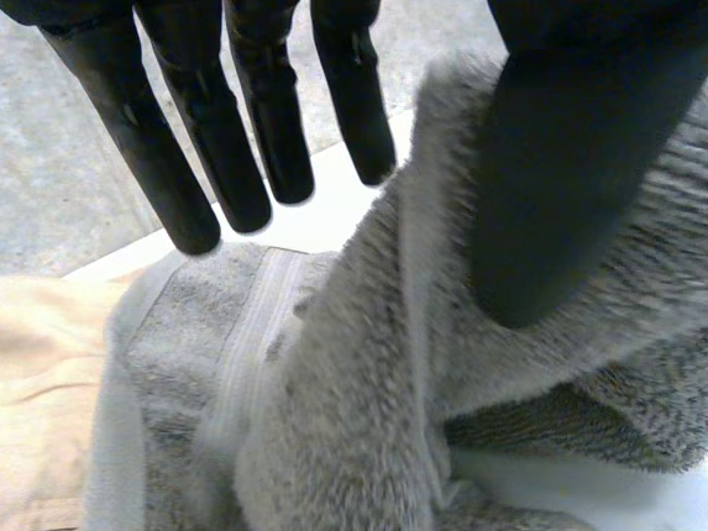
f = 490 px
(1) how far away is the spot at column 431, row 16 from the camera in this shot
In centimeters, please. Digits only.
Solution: 92.7
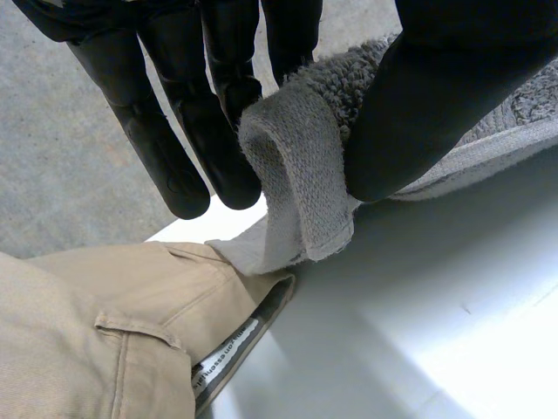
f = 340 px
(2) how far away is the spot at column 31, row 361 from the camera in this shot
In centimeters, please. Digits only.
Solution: 14.8
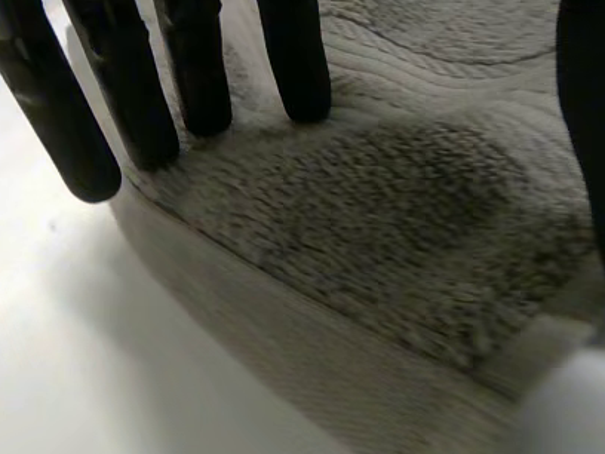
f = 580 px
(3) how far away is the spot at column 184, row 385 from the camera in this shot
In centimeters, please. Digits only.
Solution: 13.5
